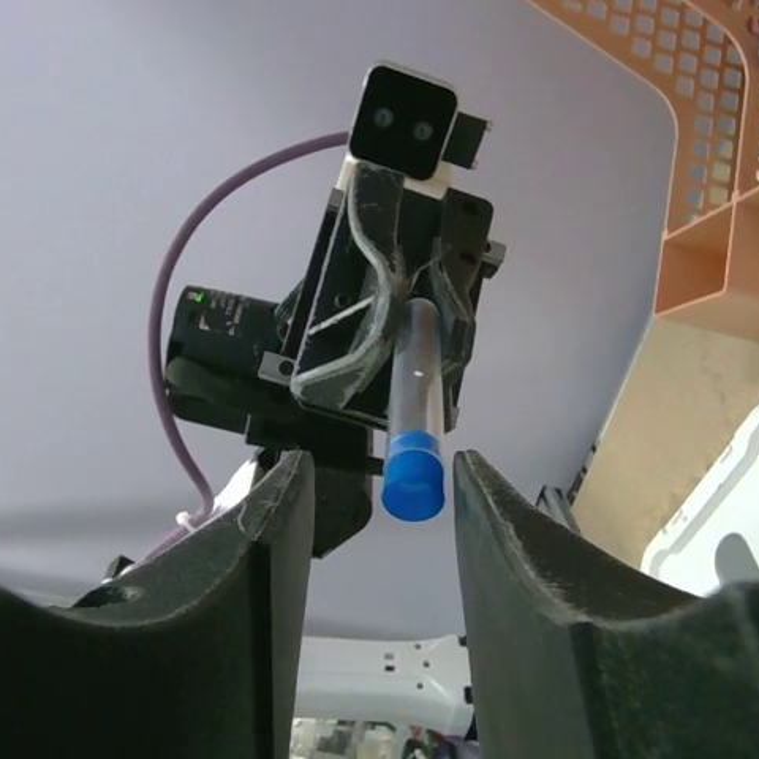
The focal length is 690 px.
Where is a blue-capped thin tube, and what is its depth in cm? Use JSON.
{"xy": [413, 473], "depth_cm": 13.9}
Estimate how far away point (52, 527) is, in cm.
81.5
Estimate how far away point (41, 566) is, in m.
0.84
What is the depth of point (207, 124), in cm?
64.1
